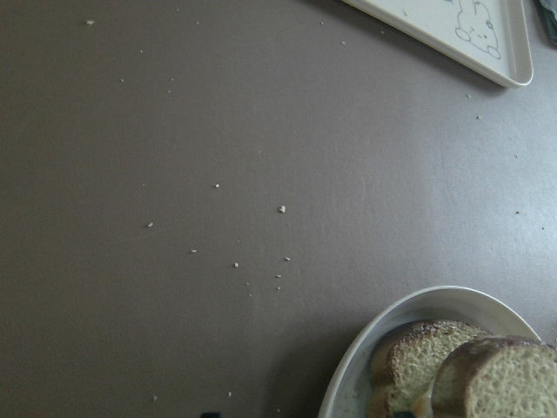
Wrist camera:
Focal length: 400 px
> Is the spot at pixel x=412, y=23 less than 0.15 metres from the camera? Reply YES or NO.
NO
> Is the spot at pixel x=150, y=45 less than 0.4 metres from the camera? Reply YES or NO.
YES
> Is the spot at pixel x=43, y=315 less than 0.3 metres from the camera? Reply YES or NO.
YES
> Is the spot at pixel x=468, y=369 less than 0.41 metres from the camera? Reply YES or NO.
YES
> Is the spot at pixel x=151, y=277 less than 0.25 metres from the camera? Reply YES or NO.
YES
